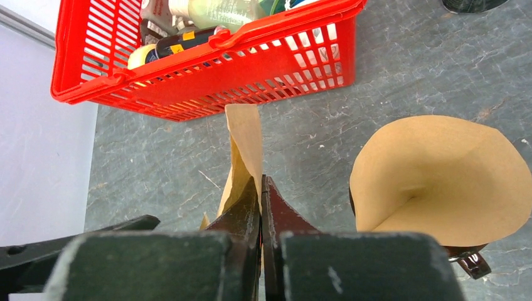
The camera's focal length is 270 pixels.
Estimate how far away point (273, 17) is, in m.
0.256
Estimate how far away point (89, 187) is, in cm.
68.6
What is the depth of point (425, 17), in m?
0.434
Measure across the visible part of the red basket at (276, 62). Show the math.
Real size ≈ 43.7 cm
Edge pixels: (55, 60), (354, 60)
Size in the image = 354 − 55 = 299 px
